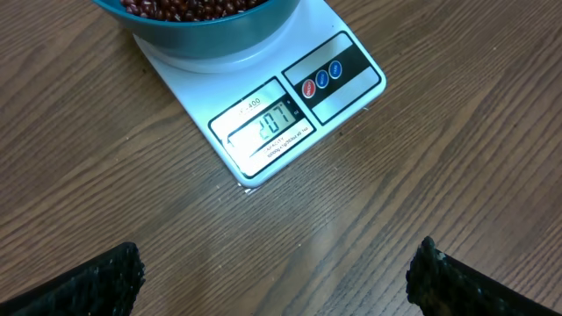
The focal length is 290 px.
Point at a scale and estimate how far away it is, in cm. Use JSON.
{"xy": [266, 96], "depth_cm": 22.8}
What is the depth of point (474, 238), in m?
0.230
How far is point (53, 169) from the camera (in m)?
0.229
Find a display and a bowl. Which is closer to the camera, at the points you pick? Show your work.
Display: pixel (270, 123), depth: about 22.6 cm
Bowl: pixel (213, 39), depth: about 16.9 cm
Comparison: 16.9 < 22.6
Closer to the camera: bowl
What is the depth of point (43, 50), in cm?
25.2
